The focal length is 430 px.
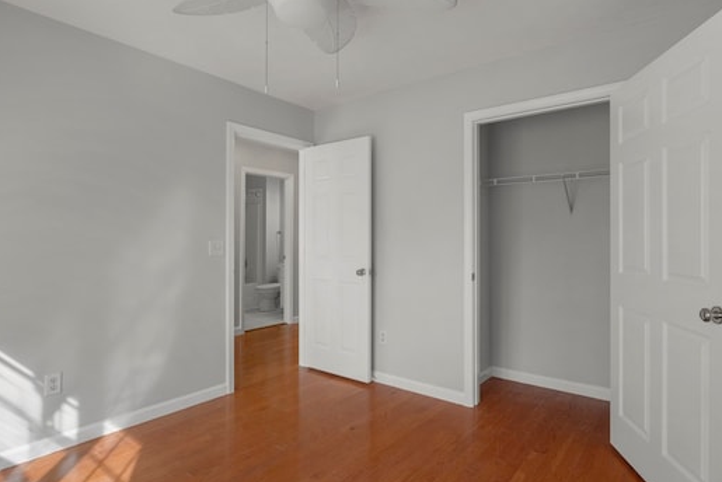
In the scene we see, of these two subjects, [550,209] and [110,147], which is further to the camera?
[550,209]

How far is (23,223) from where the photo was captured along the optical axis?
8.27 feet

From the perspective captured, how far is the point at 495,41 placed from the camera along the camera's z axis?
275 centimetres

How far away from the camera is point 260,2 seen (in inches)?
76.8

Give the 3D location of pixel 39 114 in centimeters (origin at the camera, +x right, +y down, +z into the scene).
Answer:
(-181, -72, 259)

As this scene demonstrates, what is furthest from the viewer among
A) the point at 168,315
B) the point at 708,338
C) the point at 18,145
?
the point at 168,315

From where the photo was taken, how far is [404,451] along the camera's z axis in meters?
2.47

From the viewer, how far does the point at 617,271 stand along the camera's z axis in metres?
2.34

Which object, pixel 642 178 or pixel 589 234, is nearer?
pixel 642 178

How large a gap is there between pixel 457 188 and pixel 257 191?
510 centimetres

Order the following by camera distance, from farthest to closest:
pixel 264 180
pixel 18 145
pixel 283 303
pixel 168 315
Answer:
pixel 264 180
pixel 283 303
pixel 168 315
pixel 18 145

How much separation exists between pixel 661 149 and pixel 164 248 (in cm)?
306

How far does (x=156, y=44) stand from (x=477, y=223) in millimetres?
2490

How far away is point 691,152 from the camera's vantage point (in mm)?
1739

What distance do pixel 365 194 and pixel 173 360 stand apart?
6.36 ft

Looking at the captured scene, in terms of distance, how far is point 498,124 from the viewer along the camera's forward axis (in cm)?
375

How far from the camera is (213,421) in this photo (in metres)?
2.99

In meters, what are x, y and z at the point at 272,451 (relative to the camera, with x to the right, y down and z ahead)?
(-0.50, 1.22, 2.52)

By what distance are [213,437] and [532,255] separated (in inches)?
108

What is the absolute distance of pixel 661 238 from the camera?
1.94 meters

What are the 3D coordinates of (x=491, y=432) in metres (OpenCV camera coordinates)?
(0.84, 1.22, 2.68)

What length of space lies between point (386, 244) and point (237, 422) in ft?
5.74

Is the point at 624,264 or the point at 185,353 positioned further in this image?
the point at 185,353
